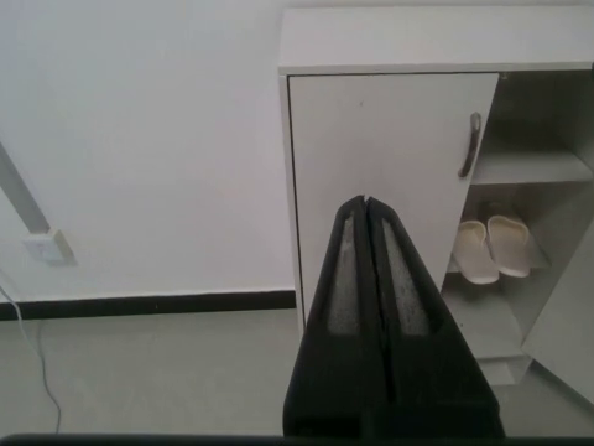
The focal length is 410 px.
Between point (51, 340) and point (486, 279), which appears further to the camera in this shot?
point (51, 340)

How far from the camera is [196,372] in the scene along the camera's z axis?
3.179 feet

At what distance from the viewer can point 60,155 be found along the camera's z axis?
2.622 ft

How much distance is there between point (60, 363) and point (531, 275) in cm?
109.1

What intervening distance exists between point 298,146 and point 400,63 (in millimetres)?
140

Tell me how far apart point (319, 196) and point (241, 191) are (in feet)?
1.201

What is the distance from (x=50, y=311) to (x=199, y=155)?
0.630 m

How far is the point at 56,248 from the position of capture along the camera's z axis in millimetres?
922

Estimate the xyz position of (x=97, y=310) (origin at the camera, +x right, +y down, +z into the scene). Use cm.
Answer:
(-50.4, 22.2, 107.5)

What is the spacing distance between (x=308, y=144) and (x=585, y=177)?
464 mm

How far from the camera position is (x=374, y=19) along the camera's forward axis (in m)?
0.551

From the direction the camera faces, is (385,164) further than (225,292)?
No

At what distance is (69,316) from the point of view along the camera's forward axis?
3.580 feet

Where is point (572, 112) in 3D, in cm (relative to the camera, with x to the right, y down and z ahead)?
(46.6, -18.8, 64.4)

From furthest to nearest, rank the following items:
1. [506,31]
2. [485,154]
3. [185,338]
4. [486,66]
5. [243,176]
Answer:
[185,338] > [243,176] > [485,154] > [506,31] > [486,66]

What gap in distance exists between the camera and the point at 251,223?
906mm

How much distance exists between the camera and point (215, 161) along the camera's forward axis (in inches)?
31.64

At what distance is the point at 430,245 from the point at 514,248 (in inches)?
10.35

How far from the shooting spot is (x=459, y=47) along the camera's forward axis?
1.470 ft

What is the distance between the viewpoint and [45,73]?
2.302ft

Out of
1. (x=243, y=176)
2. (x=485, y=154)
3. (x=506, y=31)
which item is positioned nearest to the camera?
(x=506, y=31)

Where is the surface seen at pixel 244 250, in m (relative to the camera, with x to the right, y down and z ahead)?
(-0.119, 0.064, 0.961)

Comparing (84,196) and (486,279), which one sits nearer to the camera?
(486,279)
